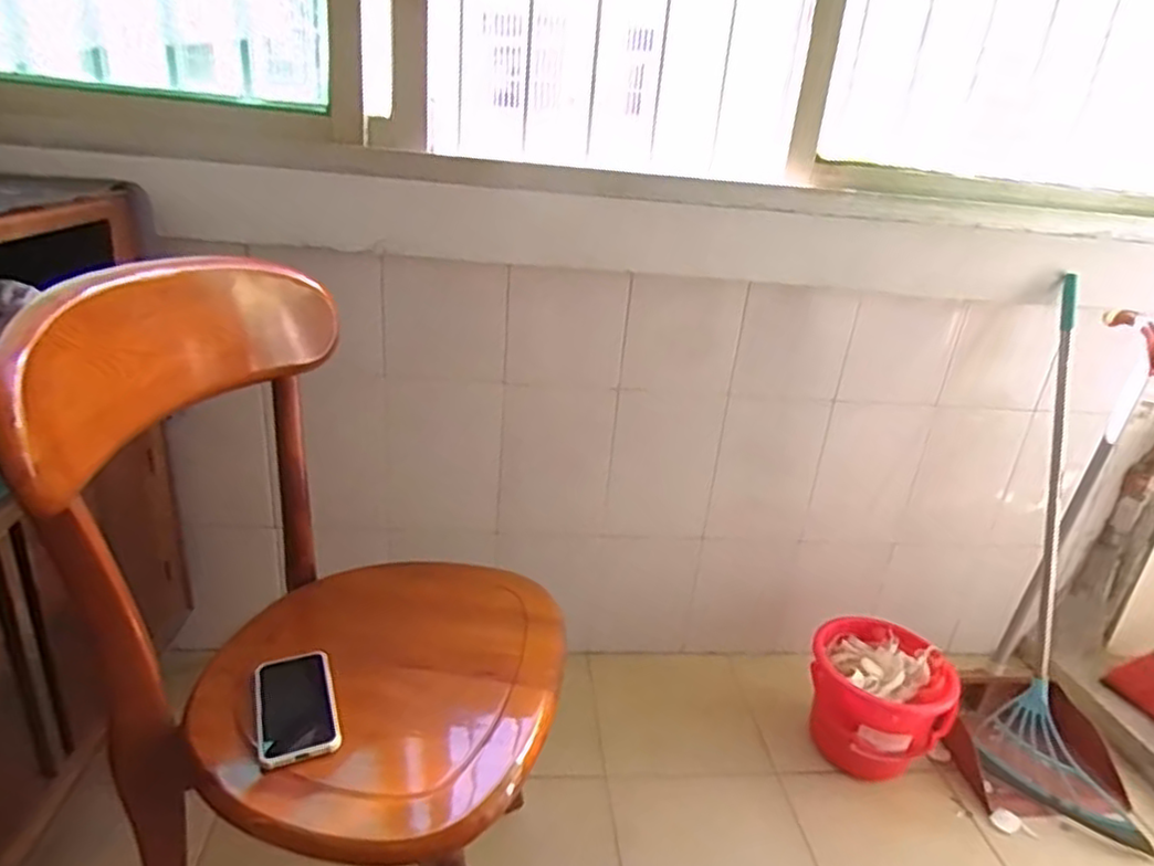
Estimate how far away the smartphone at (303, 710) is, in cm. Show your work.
Edges: (297, 655), (297, 763)
Actual size across the line of sight ~ 11.4 cm
Size in the image = 763 - 655 = 108 px
Focal length ~ 690 px
Distance = focal length * actual size / size in the image = 690 * 11.4 / 108 = 72.8 cm
